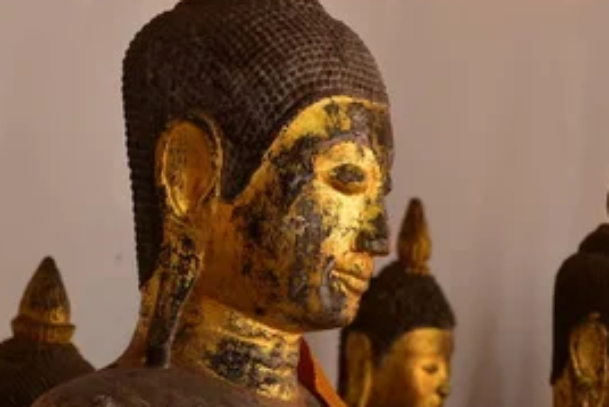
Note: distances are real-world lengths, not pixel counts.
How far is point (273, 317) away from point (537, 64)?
1852mm

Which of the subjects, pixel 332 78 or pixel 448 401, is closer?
pixel 332 78

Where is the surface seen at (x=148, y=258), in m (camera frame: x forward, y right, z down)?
(2.16, -0.16, 0.05)

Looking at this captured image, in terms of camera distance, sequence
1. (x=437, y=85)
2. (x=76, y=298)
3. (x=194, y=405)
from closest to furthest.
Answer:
(x=194, y=405), (x=76, y=298), (x=437, y=85)

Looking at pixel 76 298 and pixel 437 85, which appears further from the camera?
pixel 437 85

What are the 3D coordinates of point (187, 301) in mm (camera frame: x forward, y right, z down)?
(2137, -117, 98)

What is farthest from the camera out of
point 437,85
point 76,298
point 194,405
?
point 437,85

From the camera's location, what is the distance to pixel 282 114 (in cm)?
207

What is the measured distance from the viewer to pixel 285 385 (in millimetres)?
2175

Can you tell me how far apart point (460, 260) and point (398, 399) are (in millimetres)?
618

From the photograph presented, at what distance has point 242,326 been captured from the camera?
2140 millimetres

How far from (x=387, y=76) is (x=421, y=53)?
0.13m

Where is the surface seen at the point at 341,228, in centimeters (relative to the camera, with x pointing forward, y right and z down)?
(209, 4, 2)

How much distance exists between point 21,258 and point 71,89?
0.23 metres

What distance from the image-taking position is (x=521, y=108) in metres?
3.83

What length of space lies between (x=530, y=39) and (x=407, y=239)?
2.76 feet

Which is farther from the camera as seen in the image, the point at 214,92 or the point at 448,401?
the point at 448,401

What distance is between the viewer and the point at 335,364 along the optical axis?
337 cm

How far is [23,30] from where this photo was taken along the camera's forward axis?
267 centimetres

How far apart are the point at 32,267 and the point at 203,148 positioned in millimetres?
677

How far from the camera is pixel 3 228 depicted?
8.67 feet

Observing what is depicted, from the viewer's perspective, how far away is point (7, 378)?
232cm

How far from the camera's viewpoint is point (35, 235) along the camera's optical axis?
8.86 feet
